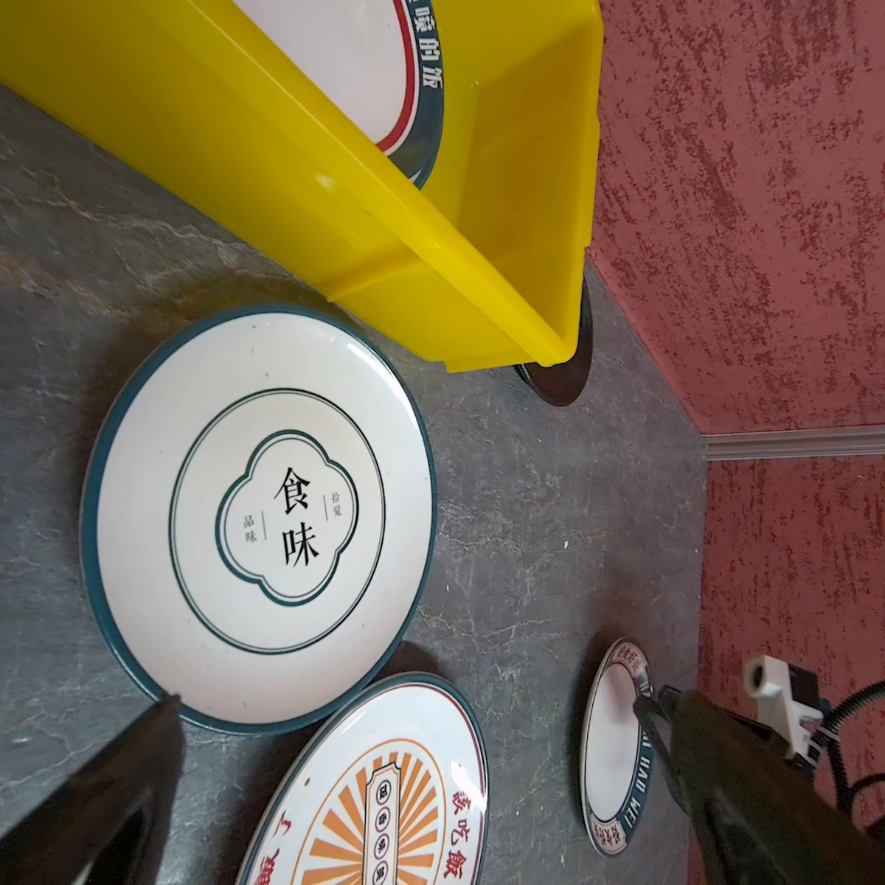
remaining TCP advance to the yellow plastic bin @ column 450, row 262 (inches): 5.9
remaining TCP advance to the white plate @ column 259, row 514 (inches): 5.1
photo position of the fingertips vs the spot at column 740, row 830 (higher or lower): higher
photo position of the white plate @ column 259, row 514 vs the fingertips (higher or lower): higher
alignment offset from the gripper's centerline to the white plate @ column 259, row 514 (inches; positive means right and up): (-3.0, -1.7)
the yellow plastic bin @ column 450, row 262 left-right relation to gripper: right
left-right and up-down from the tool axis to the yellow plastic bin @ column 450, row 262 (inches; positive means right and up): (0.5, 2.2)
